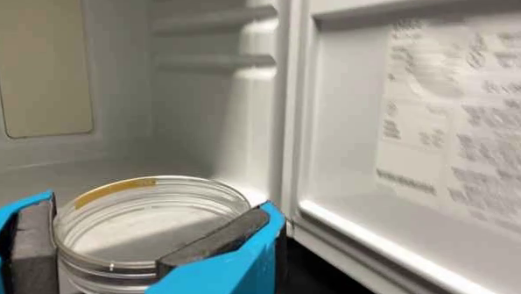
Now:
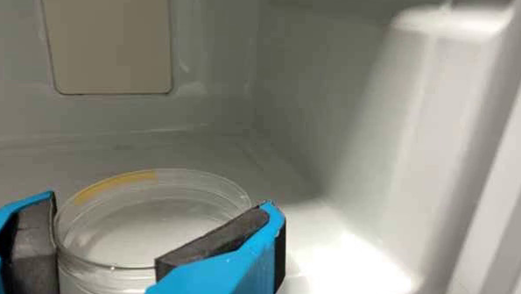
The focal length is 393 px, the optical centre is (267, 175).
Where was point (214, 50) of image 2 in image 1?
[122, 98]
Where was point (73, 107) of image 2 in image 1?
[20, 147]
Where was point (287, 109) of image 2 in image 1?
[181, 130]
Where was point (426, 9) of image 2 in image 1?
[246, 68]
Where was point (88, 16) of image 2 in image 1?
[30, 82]
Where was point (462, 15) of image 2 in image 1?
[260, 70]
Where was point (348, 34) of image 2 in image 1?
[212, 82]
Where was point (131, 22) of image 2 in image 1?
[61, 84]
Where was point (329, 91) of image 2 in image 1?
[207, 114]
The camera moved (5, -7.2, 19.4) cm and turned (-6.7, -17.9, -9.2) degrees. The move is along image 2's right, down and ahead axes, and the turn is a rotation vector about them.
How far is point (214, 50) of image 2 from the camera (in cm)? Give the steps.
In image 1: (122, 98)
Lens distortion: small
Without the rotation = (122, 98) rotated by (6.7, 17.9, 9.2) degrees = (265, 43)
Disparity in x = 265 - 214 = 51 px
Pixels from centre = 265 - 267 = -2 px
Depth = (focal length * move right - pixels from centre * move ahead) / disparity = (393 * 5 - (-2) * 19.4) / 51 = (1965 - (-38.8)) / 51 = 2003.8 / 51 = 39.3 cm
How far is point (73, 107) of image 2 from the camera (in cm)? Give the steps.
In image 1: (20, 147)
Lens distortion: small
Without the rotation = (20, 147) rotated by (6.7, 17.9, 9.2) degrees = (174, 81)
Disparity in x = 174 - 73 = 101 px
Pixels from centre = 174 - 267 = -93 px
Depth = (focal length * move right - pixels from centre * move ahead) / disparity = (393 * 5 - (-93) * 19.4) / 101 = (1965 - (-1804.2)) / 101 = 3769.2 / 101 = 37.3 cm
